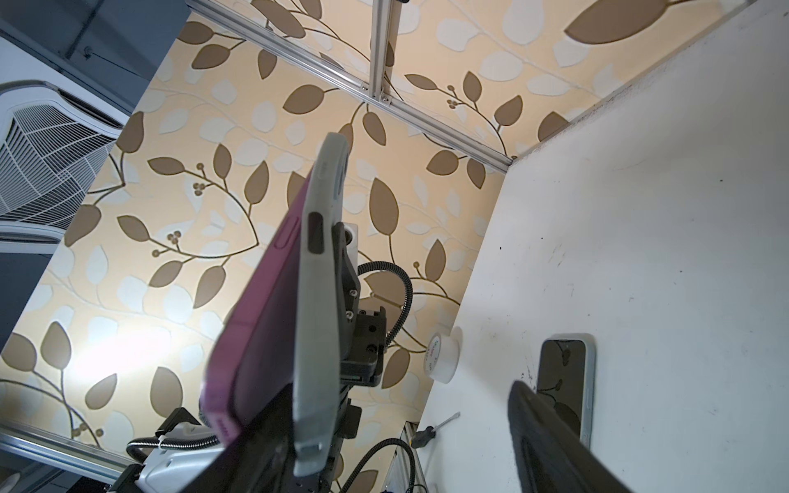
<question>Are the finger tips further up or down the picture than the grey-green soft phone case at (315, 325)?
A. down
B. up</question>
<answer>A.</answer>
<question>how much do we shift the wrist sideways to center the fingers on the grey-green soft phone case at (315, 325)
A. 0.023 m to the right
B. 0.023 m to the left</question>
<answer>B.</answer>
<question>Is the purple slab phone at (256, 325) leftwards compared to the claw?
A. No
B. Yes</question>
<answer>B.</answer>
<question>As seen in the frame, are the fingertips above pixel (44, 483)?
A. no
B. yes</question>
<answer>B.</answer>
